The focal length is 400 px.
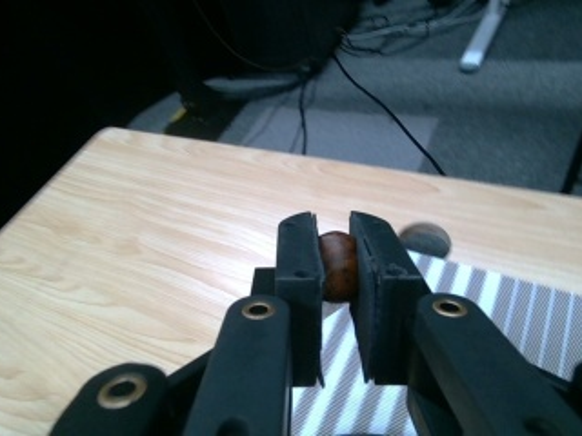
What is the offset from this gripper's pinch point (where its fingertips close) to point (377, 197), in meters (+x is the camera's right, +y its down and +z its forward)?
(0.079, -0.030, 0.298)

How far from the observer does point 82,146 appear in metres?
1.53

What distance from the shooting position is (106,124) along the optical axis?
1.59 m

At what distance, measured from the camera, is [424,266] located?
34.8 centimetres

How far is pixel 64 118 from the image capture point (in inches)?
56.99

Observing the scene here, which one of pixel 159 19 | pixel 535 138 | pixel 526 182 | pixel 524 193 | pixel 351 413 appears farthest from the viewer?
pixel 159 19

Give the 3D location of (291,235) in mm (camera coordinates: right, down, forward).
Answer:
(0, 4, 94)

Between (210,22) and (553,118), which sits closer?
(553,118)

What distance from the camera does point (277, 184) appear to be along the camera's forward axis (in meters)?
0.46

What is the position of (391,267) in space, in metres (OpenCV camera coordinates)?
(0.020, 0.010, 0.078)

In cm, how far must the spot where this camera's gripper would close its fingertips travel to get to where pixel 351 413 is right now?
22.8

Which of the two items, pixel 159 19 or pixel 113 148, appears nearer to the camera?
pixel 113 148

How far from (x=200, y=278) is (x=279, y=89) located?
1.48 m

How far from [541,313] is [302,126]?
4.450ft

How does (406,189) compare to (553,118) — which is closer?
(406,189)

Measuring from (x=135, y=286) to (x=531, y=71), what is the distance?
1.55m

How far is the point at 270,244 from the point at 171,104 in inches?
62.06

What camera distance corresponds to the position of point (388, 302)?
76 millimetres

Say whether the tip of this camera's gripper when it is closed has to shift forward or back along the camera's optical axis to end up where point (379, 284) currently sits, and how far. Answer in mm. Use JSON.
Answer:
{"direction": "back", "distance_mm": 36}

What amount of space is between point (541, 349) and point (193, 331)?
288mm

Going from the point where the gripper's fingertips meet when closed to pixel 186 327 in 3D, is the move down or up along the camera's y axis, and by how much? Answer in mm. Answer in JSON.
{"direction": "down", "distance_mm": 96}

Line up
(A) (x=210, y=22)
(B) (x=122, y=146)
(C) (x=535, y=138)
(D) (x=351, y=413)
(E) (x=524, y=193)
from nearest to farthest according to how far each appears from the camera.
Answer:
(D) (x=351, y=413), (E) (x=524, y=193), (B) (x=122, y=146), (C) (x=535, y=138), (A) (x=210, y=22)

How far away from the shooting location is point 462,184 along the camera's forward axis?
39.2 cm

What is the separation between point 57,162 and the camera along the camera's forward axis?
1475 millimetres

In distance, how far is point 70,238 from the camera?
1.658 ft

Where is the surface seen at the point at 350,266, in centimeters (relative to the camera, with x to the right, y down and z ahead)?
(1.4, 1.1, 9.3)

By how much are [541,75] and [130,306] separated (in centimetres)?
155.8
